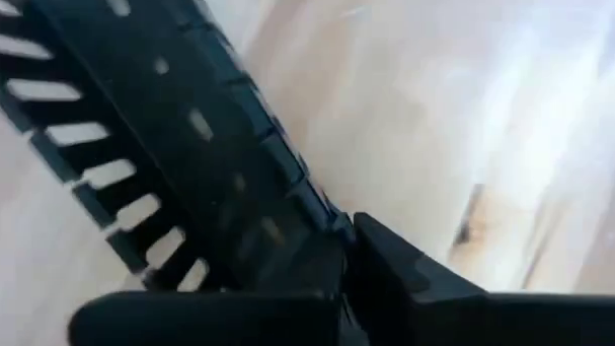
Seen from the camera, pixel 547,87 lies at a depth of 0.171 metres.
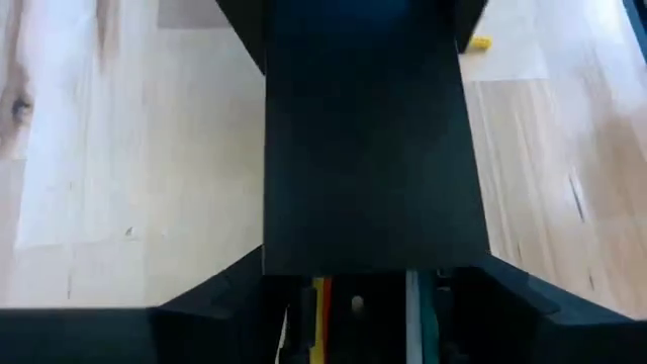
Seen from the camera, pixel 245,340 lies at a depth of 0.061 metres.
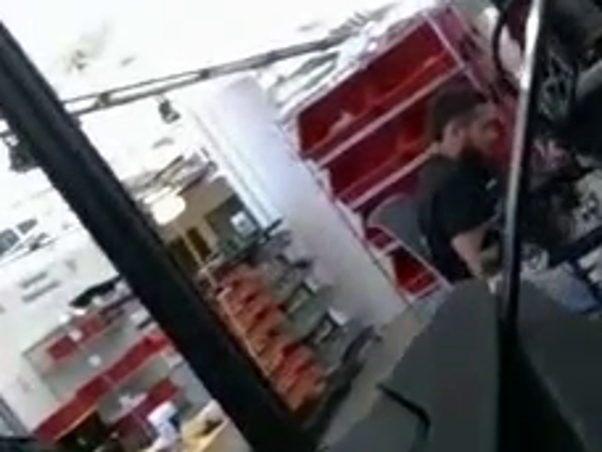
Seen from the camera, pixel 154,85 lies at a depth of 4.973 metres.
